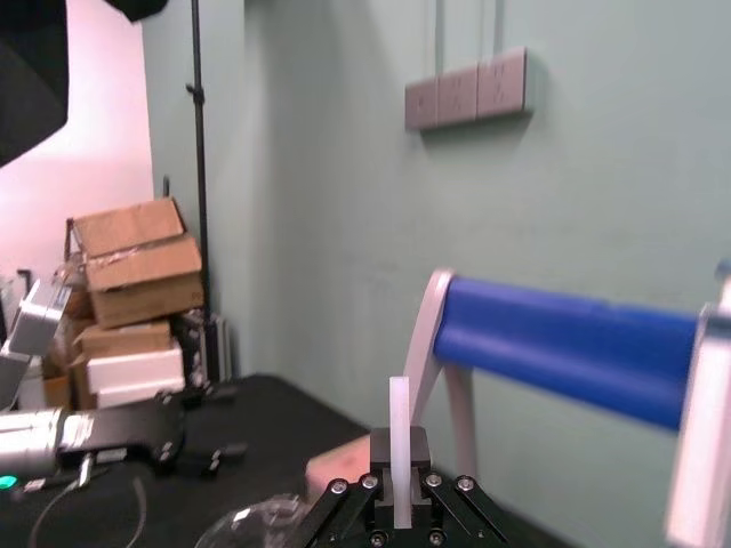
[INFO] camera range to the spot at pixel (41, 216): 215.8 cm.
[INFO] deeper object, the spot at pixel (700, 324) vs the spot at pixel (194, 188): The spot at pixel (194, 188).
[INFO] camera depth of the spot at pixel (354, 323): 114.2 cm.
[INFO] the spot at pixel (359, 154) z-depth: 106.0 cm.
[INFO] the spot at pixel (57, 235) depth estimate: 221.1 cm.
[INFO] the spot at pixel (57, 235) → the spot at pixel (700, 324) length: 263.4 cm.
[INFO] the spot at pixel (696, 284) camera range: 56.9 cm.
